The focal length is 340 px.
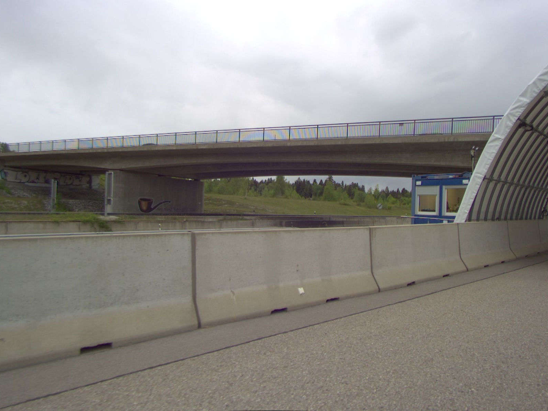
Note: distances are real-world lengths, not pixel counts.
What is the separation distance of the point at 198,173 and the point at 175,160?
36.4ft

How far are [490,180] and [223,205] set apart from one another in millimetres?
57641

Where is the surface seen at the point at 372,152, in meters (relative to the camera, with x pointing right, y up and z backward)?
(8.25, 4.30, -28.37)

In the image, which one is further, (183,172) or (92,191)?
(92,191)

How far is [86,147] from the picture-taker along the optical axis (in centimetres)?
4015

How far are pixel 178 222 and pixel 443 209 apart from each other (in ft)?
59.3

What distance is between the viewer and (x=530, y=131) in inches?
423

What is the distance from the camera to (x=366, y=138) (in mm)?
26561

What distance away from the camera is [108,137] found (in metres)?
38.4

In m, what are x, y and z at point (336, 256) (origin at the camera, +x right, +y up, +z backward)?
(1.08, -0.84, -5.82)

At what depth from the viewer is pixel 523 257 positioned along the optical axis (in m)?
10.9

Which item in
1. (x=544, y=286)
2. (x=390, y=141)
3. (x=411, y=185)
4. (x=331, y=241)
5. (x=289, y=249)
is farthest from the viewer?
(x=390, y=141)

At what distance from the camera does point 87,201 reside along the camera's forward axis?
47.2m

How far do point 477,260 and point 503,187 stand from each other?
458cm

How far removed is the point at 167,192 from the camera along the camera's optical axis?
44.8 meters

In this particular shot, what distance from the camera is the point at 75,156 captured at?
141 ft

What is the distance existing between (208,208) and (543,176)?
50408 millimetres

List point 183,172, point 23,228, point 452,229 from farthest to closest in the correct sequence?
point 183,172 > point 23,228 > point 452,229

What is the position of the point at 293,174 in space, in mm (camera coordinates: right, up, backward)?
(2439, 3771, -42140)

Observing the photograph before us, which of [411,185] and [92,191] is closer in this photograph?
[411,185]

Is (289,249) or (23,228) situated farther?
(23,228)

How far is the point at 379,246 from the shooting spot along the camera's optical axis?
6523 millimetres

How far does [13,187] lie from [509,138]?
199 feet
